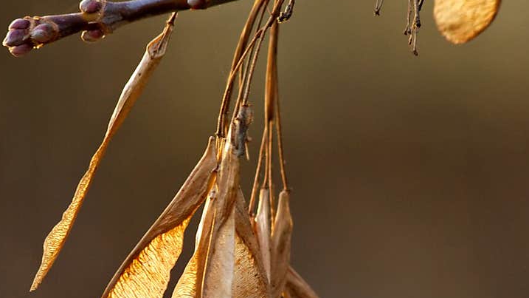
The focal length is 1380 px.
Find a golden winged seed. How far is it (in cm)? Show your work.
Position in the image: (97, 156)
Edge pixels: (32, 290), (171, 18)
Size in the image = √((171 − 32)² + (290 − 18)²) = 305 px
Actual size ≈ 3.5 cm
Distance = focal length × actual size ÷ size in the image = 1380 × 3.5 ÷ 305 = 15.8 cm
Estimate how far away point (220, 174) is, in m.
0.16
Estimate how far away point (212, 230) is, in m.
0.16
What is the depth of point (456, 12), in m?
0.19
